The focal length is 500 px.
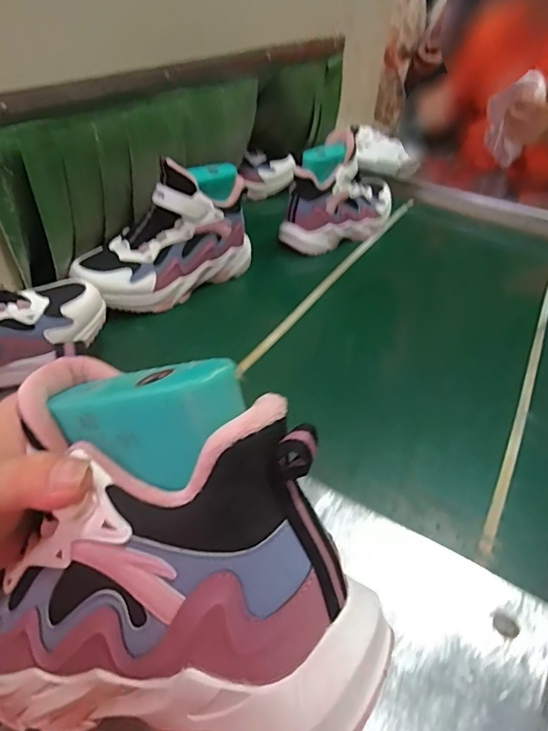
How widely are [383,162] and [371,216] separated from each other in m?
0.232

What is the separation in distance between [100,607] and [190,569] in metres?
0.056

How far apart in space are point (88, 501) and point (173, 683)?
0.257 ft

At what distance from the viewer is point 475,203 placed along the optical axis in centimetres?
102.5

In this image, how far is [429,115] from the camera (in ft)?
4.300

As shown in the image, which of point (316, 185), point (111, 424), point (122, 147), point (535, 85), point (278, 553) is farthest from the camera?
point (535, 85)

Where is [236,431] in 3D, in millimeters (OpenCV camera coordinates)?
(-13, 23, 171)

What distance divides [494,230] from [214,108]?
60.2 cm

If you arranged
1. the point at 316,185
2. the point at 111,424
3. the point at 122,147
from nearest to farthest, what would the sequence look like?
the point at 111,424 → the point at 122,147 → the point at 316,185

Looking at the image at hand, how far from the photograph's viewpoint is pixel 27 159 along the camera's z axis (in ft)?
1.692

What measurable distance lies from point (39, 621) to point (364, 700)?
0.155 metres

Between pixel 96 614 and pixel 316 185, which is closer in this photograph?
pixel 96 614

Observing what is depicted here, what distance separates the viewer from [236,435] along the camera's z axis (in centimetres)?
17.2

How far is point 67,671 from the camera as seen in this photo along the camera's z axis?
226mm

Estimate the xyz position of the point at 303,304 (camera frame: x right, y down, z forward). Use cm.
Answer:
(4.2, -8.8, 72.2)

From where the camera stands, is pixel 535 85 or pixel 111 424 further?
pixel 535 85

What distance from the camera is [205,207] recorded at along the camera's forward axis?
677 millimetres

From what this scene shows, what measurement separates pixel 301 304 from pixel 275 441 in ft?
1.815

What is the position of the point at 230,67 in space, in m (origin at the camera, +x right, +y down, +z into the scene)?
(-0.065, -0.446, 0.747)

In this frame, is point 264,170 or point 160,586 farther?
point 264,170

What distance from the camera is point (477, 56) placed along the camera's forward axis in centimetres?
121.9

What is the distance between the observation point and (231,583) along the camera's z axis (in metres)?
0.179

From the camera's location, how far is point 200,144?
74.1cm
